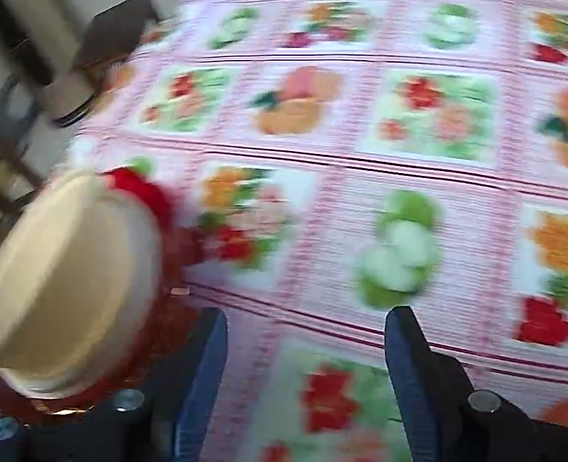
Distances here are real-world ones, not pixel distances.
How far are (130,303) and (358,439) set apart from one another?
14.2 centimetres

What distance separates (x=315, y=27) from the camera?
1.372 ft

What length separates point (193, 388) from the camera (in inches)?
3.47

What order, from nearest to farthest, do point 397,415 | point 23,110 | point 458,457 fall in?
point 458,457
point 397,415
point 23,110

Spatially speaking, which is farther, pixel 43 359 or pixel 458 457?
pixel 43 359

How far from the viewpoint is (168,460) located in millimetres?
71

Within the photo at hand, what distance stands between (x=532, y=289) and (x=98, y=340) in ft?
0.792

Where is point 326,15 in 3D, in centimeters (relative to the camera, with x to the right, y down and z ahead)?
(4.4, -23.2, 42.6)

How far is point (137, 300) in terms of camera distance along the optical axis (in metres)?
0.227

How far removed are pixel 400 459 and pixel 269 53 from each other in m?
0.376

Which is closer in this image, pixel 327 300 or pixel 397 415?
pixel 397 415

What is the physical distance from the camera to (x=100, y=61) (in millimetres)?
1212

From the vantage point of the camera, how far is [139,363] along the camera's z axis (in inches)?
8.72

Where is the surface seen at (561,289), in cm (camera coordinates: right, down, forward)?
(16.1, 3.6, 21.5)

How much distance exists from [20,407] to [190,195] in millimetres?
211

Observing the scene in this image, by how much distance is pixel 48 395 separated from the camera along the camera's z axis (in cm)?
20.9

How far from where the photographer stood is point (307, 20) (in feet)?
1.409

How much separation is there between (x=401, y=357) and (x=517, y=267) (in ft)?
0.559

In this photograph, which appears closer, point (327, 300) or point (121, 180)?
point (327, 300)

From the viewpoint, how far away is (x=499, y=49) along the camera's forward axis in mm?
326

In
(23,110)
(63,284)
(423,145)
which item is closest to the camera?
(63,284)

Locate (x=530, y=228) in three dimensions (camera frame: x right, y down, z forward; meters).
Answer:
(0.154, 0.000, 0.242)

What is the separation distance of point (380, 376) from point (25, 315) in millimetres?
183
